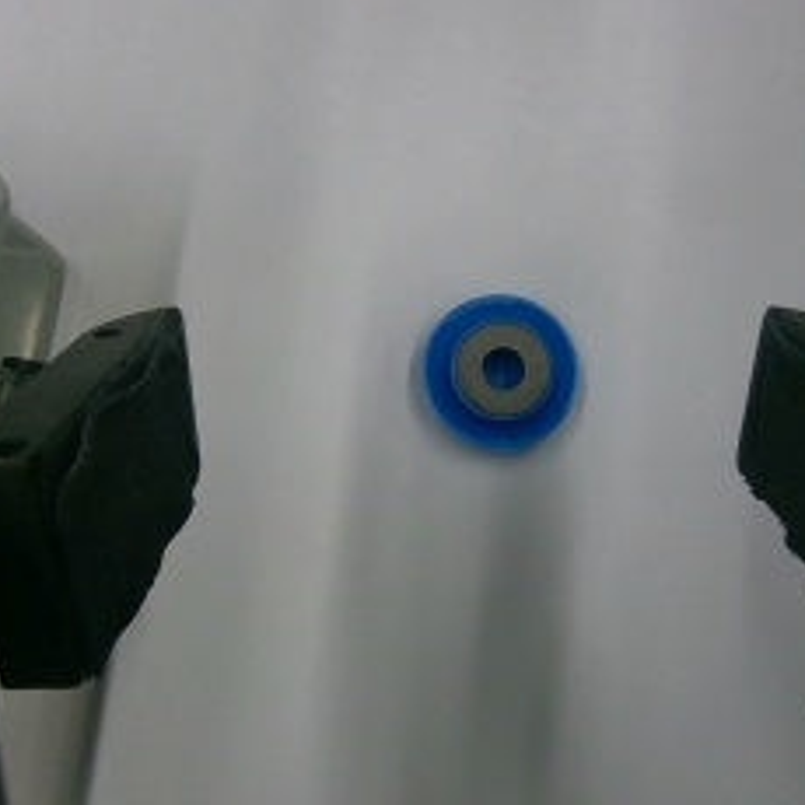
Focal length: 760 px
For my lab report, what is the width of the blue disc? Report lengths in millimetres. About 28mm across.
